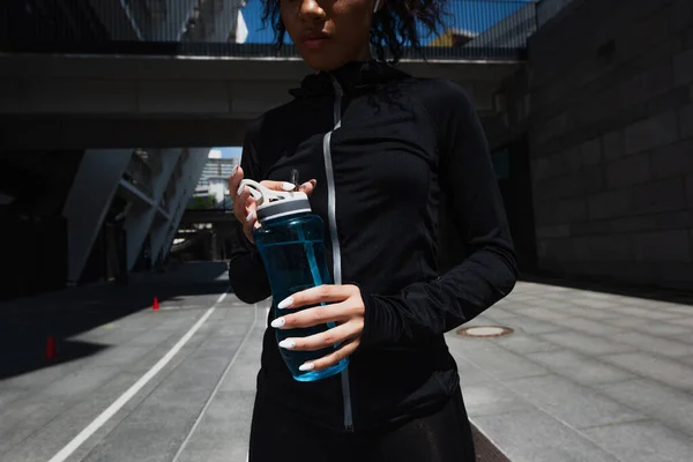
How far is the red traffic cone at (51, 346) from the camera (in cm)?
738.9
